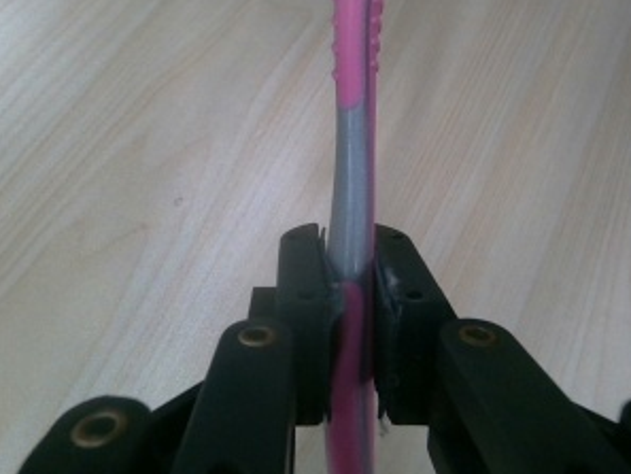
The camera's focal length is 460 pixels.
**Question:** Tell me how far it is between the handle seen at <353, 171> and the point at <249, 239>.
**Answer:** 97 mm

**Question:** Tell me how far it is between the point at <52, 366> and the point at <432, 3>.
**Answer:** 208 mm

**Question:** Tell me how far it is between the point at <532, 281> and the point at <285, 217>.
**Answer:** 91 mm

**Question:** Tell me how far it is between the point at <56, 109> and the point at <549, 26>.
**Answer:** 209 mm

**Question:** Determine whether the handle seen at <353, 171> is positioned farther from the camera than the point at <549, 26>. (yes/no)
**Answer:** no

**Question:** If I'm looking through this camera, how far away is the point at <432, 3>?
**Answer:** 203 mm

